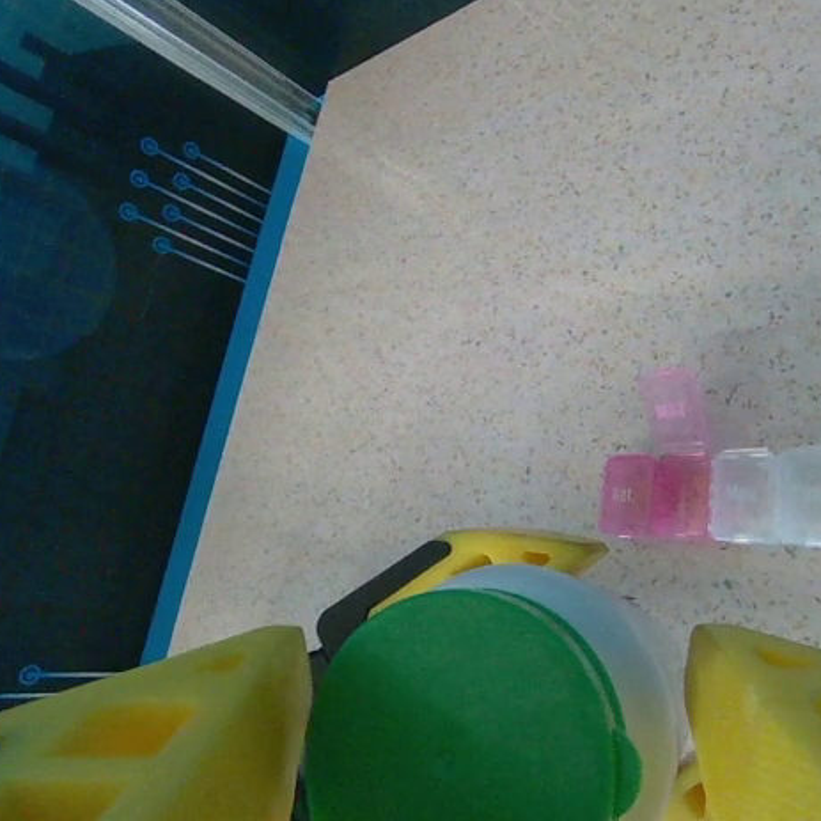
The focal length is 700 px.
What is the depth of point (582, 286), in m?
0.42
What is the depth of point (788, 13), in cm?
37.6
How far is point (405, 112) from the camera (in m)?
0.63
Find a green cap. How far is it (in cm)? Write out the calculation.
Location: (467, 706)
Edges: (314, 705), (617, 705)
Apparent size = 617 - 314 = 303 px
Physical size ≈ 3.7 cm
Depth = focal length · physical size / apparent size = 700 · 3.7 / 303 = 8.5 cm
